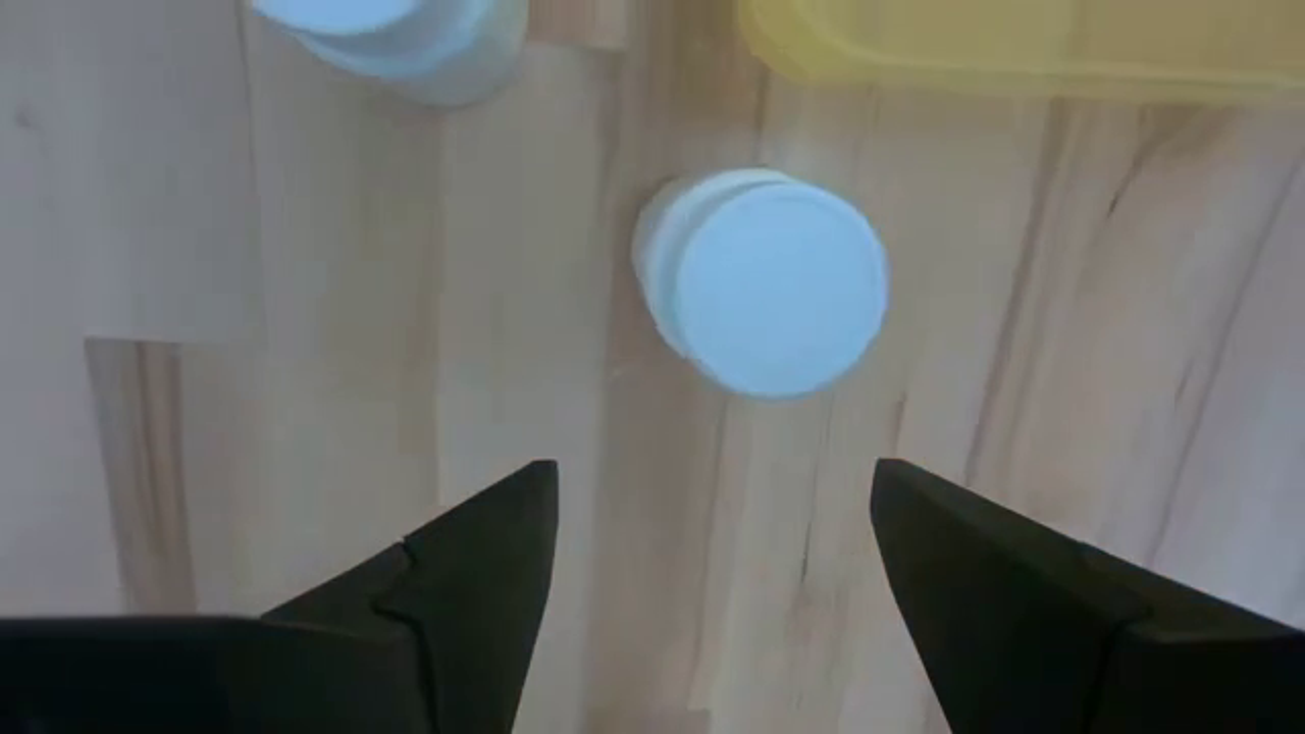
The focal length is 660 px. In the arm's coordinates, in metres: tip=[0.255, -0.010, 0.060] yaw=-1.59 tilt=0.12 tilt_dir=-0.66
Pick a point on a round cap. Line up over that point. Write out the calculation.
Round cap: at (781, 276)
Spot straight below the gripper: (673, 366)
Offset right in the picture ≈ 0.009 m
Offset up in the picture ≈ 0.033 m
Picture right, in the arm's axes = (cos(yaw), sin(yaw)) = (cos(-1.59), sin(-1.59)) = (-0.019, -1.000)
Picture up, in the arm's axes = (-sin(yaw), cos(yaw)) = (1.000, -0.019)
Move = offset right × picture right + offset up × picture up = 0.009 × (-0.019, -1.000) + 0.033 × (1.000, -0.019) = (0.033, -0.010) m
Target = tip + move = (0.255, -0.010) + (0.033, -0.010) = (0.288, -0.020) m
Length of the move = √(0.033² + (-0.010)²) = 0.034 m
Already lined up (within 0.02 m)? 0.034 ≥ 0.02, so no
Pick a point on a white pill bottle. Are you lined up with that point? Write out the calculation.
White pill bottle: at (437, 47)
Spot straight below the gripper: (673, 366)
Offset right in the picture ≈ -0.045 m
Offset up in the picture ≈ 0.069 m
Picture right, in the arm's axes = (cos(yaw), sin(yaw)) = (cos(-1.59), sin(-1.59)) = (-0.019, -1.000)
Picture up, in the arm's axes = (-sin(yaw), cos(yaw)) = (1.000, -0.019)
Move = offset right × picture right + offset up × picture up = -0.045 × (-0.019, -1.000) + 0.069 × (1.000, -0.019) = (0.070, 0.044) m
Target = tip + move = (0.255, -0.010) + (0.070, 0.044) = (0.325, 0.034) m
Length of the move = √(0.070² + 0.044²) = 0.083 m
Lined up (within 0.02 m)? 0.083 ≥ 0.02, so no
